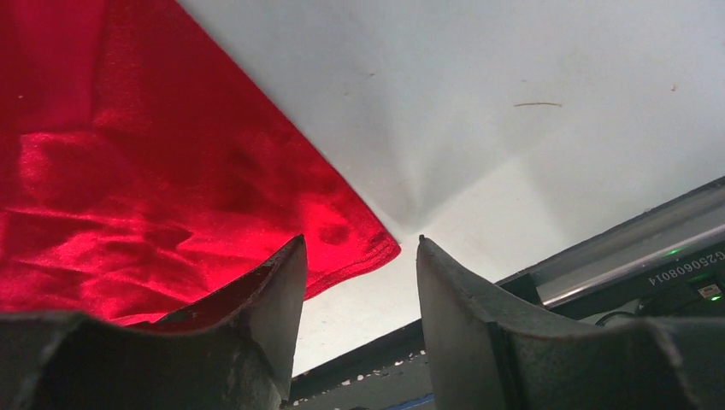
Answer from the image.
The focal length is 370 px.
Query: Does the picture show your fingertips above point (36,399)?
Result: yes
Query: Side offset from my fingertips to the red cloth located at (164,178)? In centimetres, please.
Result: 7.3 centimetres to the left
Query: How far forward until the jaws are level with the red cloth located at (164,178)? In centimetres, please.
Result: 1.2 centimetres
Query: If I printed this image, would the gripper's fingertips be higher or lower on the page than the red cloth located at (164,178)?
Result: lower
